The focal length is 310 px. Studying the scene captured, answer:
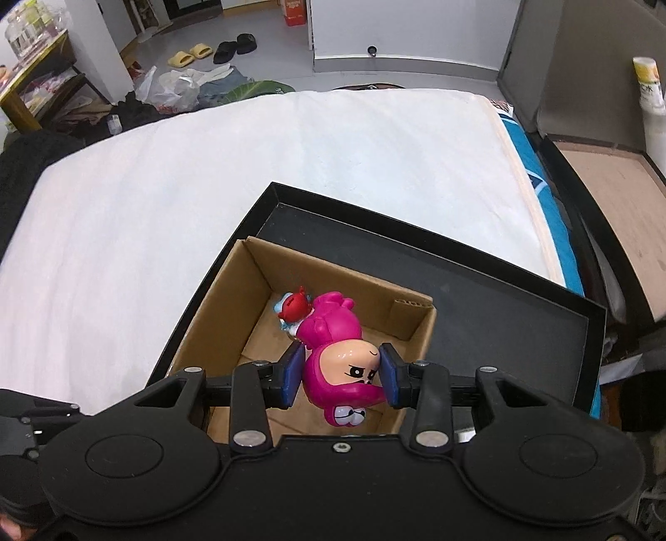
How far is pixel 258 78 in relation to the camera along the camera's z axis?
4.083 ft

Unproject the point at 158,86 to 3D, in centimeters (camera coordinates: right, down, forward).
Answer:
(-77.8, -80.5, 96.2)

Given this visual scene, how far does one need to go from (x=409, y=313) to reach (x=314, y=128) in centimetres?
32.6

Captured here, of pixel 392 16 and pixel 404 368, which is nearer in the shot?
pixel 404 368

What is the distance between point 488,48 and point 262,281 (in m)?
1.558

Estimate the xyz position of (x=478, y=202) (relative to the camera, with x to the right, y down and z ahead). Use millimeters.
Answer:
(167, -91, 350)

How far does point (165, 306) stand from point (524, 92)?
147.9cm

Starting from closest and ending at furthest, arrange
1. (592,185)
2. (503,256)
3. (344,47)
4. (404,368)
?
(404,368)
(503,256)
(592,185)
(344,47)

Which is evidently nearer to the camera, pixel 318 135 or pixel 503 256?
pixel 503 256

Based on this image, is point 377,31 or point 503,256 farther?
point 377,31

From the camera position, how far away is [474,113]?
419 mm

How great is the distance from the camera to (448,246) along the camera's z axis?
0.990 ft

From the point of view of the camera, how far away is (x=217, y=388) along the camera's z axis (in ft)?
0.286

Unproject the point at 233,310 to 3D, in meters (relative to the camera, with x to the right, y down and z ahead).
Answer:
(-0.092, 0.029, 0.250)

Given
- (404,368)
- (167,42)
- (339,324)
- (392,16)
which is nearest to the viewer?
(404,368)

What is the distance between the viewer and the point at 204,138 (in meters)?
0.423

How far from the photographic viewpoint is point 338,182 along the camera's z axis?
37.4 cm

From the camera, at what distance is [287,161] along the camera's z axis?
39.2 cm

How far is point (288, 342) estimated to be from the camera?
0.283 metres

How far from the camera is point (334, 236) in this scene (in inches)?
13.41

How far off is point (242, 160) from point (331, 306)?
0.336 m

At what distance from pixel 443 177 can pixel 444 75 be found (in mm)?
1282

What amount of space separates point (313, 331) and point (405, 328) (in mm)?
127
